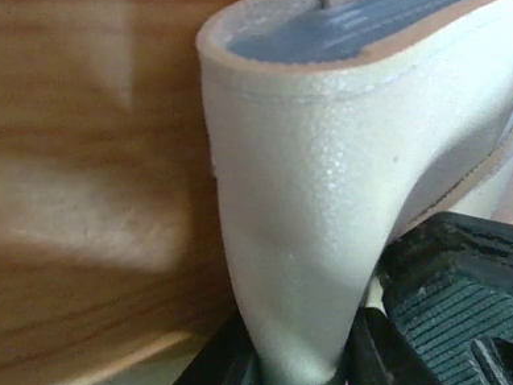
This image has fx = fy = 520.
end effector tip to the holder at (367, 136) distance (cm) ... 5.5
